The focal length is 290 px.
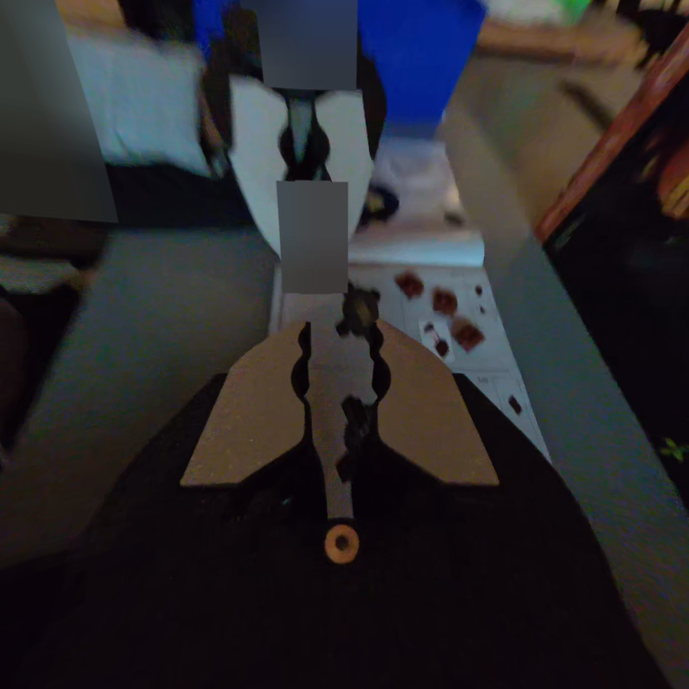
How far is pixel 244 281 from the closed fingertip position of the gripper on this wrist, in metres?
0.120

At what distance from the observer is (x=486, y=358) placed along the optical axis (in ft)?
0.680

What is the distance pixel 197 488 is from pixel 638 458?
0.247m

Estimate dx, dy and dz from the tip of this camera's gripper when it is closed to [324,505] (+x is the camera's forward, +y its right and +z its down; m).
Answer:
(0.011, -0.009, 0.096)

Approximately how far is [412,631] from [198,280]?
0.237 metres

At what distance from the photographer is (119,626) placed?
41 millimetres

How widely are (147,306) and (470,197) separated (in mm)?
315

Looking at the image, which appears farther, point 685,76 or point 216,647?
point 685,76

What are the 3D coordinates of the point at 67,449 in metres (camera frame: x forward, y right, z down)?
(0.160, -0.153, 0.058)

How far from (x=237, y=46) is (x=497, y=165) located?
30.8 cm

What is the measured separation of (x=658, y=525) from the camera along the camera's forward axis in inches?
6.31

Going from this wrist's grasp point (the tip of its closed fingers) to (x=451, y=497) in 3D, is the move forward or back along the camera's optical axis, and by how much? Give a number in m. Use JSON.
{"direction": "back", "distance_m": 0.082}

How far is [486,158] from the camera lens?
1.124 feet

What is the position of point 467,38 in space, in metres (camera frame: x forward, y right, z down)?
(0.297, 0.127, -0.314)

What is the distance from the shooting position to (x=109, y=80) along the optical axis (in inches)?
8.44

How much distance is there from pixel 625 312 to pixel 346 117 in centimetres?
21.8

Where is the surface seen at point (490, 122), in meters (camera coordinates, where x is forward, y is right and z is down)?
(0.388, 0.196, -0.298)

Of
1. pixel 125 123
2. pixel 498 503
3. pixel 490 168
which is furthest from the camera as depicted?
pixel 490 168

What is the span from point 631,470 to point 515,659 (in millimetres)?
206

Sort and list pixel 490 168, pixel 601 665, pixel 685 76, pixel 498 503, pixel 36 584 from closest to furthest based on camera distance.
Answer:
1. pixel 601 665
2. pixel 498 503
3. pixel 36 584
4. pixel 685 76
5. pixel 490 168

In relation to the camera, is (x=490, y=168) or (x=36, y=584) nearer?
(x=36, y=584)

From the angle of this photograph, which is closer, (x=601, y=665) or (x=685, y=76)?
(x=601, y=665)

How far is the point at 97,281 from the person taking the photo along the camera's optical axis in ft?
0.709

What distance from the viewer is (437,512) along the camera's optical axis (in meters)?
0.065

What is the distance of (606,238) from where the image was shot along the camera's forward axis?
21.1cm

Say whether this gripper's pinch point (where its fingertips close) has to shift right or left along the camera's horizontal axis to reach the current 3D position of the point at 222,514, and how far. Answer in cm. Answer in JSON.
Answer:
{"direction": "left", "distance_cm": 2.3}

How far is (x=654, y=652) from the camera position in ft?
0.436
